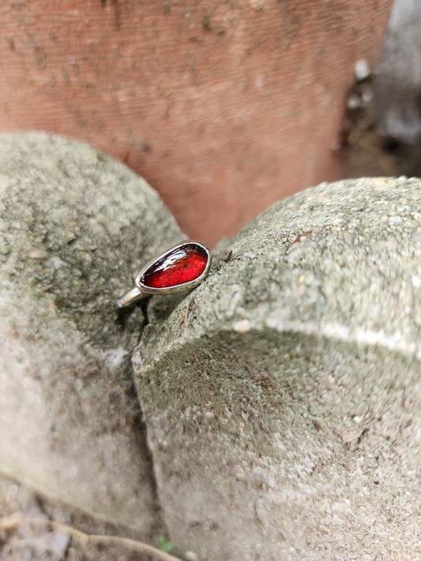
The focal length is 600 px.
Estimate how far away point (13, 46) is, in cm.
13.2
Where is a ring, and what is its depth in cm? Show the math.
Pixel: (170, 272)
Edge pixels: (117, 302), (208, 251)
Size in the image = √((208 - 117)² + (302 - 251)²) = 104 px
Actual size ≈ 2.0 cm
Depth = focal length · actual size / size in the image = 600 · 2.0 / 104 = 11.5 cm
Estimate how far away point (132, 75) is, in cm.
13.7
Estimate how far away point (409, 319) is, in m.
0.094
